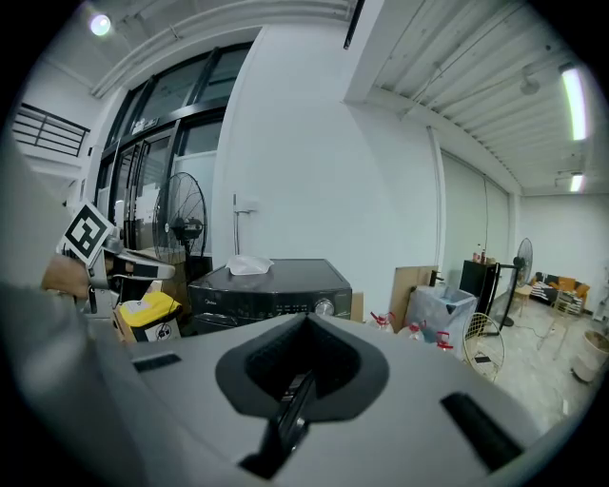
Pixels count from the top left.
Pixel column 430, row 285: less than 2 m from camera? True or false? True.
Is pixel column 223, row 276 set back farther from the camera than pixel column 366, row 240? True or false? False.
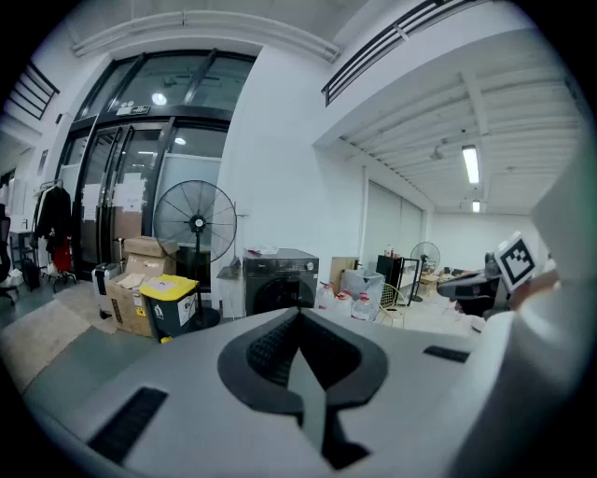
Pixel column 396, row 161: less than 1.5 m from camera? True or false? False.
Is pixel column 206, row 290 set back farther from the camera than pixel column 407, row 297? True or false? False.
